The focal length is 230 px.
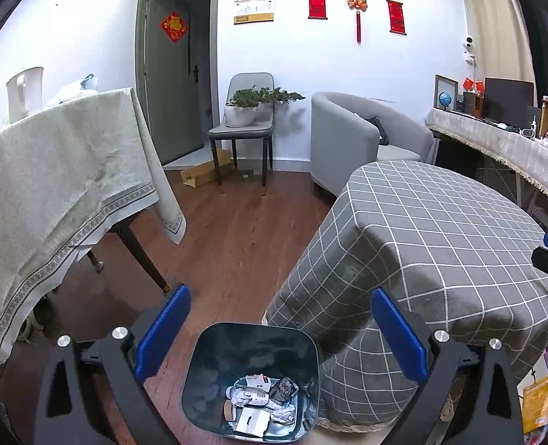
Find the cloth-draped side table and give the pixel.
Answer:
(60, 170)

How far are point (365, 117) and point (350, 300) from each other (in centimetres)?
147.1

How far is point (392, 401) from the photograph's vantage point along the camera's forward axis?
0.642 ft

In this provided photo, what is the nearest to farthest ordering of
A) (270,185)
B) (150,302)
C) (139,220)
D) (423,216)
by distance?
(423,216) → (150,302) → (139,220) → (270,185)

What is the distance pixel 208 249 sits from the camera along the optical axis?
1.020 m

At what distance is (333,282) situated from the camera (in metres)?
0.319

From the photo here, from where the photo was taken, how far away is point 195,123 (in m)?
2.462

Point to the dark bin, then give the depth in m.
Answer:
(207, 365), 0.390 m

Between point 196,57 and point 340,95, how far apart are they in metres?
1.898

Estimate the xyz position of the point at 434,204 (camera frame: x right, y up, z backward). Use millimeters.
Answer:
(257, 29, -297)

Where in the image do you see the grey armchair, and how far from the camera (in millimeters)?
(348,137), 988 millimeters

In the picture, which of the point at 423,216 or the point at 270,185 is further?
the point at 270,185

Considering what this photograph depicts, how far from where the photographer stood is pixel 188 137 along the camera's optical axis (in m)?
2.431

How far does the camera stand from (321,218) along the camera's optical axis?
123.4 centimetres

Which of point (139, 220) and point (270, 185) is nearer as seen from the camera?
point (139, 220)

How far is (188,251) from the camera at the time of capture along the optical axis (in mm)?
1011

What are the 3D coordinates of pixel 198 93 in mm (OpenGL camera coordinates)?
(-925, 1569, -2326)

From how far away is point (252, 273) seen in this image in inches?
35.23

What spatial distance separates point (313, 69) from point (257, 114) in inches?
22.01

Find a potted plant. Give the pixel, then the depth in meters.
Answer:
(244, 118), 1.349 meters

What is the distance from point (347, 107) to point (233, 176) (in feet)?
3.305
